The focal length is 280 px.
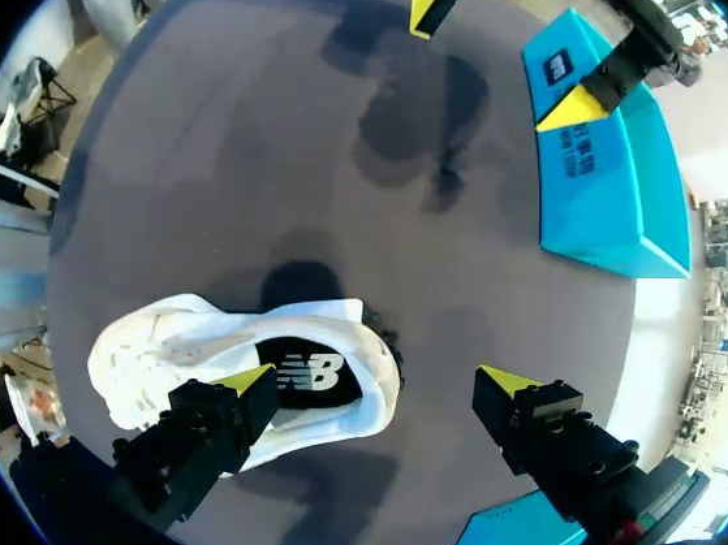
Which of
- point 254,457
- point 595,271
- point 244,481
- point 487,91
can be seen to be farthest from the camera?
point 595,271

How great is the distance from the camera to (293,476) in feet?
0.763

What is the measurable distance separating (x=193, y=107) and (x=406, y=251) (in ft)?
0.925

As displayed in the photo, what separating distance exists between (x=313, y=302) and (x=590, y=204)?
0.965 feet

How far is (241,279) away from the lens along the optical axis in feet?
0.750

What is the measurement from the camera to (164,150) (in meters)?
0.212

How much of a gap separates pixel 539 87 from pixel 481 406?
424 mm

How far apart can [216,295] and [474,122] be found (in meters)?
0.335

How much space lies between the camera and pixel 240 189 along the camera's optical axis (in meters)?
0.228

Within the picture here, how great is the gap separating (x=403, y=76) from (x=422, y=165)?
4.80 inches

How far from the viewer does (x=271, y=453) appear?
140mm

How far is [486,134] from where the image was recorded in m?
0.275

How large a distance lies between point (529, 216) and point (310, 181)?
0.252 meters

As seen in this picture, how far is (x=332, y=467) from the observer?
24.0 cm

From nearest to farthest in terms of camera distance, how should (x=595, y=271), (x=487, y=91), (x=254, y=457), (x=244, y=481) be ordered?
1. (x=254, y=457)
2. (x=244, y=481)
3. (x=487, y=91)
4. (x=595, y=271)

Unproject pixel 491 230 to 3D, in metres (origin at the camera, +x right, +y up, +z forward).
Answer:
(0.138, 0.045, 0.272)

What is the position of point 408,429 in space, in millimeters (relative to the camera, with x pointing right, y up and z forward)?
(45, -168, 254)

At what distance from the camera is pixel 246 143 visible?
9.01 inches

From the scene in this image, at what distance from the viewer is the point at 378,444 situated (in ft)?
0.817

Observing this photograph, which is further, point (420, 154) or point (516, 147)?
point (516, 147)

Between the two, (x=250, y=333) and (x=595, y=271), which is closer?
(x=250, y=333)

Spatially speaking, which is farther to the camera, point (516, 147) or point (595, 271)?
point (595, 271)

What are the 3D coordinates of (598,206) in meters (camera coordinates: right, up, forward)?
(0.237, 0.068, 0.197)
